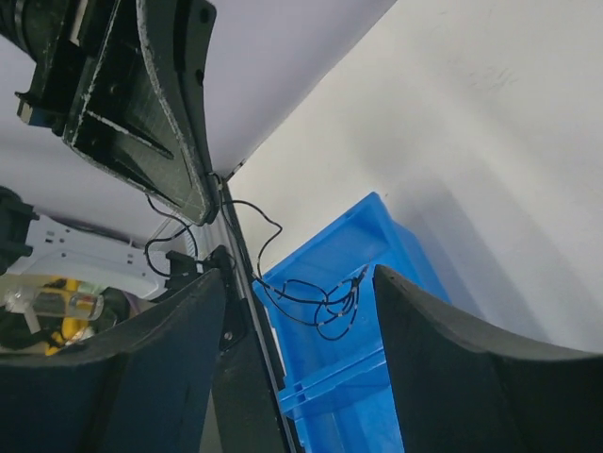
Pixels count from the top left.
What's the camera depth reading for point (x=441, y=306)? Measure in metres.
About 0.101 m
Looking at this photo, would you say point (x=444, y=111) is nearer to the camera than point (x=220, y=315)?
No
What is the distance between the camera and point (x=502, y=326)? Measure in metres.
About 0.377 m
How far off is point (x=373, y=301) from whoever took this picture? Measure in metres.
About 0.479 m
